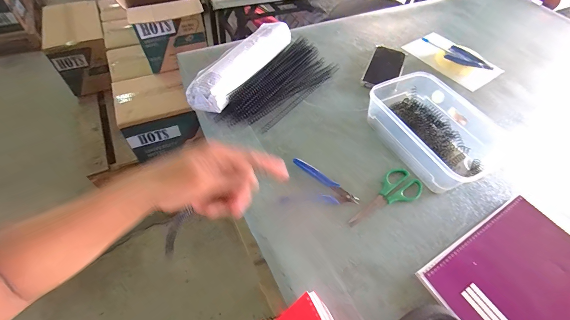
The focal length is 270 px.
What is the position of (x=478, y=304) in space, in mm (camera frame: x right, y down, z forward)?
(252, 189, 354)

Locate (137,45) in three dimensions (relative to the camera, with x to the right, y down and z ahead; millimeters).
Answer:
(-793, -614, 1456)

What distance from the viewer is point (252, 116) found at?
53.6 cm

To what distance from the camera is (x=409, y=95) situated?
0.57 metres

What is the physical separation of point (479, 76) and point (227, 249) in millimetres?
1087

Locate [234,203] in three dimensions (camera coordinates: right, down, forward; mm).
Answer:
(-51, 44, 273)

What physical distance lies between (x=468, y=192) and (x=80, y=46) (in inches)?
72.35

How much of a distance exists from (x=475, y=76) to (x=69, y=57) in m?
1.86

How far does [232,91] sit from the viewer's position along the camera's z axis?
0.53 m

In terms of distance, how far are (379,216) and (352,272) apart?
0.10 m

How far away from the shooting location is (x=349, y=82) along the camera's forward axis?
2.074 ft

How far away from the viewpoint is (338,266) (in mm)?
375

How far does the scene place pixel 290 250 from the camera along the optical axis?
1.277 feet

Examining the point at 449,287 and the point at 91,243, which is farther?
the point at 449,287

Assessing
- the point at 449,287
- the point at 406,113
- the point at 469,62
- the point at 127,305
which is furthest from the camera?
the point at 127,305

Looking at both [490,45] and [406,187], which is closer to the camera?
[406,187]

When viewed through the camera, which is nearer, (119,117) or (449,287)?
(449,287)

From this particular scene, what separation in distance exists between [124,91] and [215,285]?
3.255ft

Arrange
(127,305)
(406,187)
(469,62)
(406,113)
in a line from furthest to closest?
(127,305), (469,62), (406,113), (406,187)

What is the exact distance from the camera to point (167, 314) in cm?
108.2

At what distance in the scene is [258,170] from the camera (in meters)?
0.28

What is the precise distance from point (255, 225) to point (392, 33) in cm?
71.0

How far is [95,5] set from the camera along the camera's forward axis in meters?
1.70
